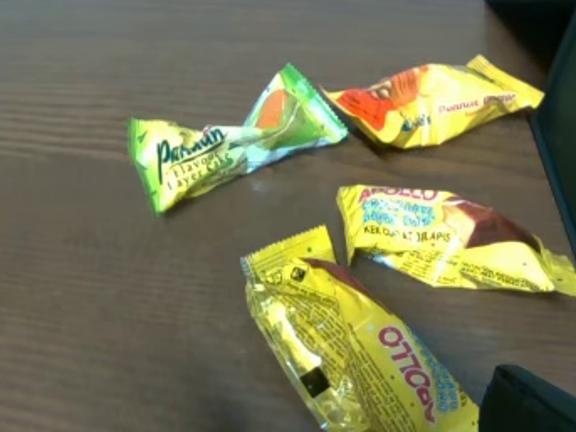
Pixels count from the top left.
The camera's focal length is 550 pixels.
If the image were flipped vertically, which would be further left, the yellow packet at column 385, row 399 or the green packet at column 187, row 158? the green packet
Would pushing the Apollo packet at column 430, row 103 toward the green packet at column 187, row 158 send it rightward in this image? no
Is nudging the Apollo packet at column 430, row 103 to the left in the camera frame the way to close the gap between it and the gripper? yes
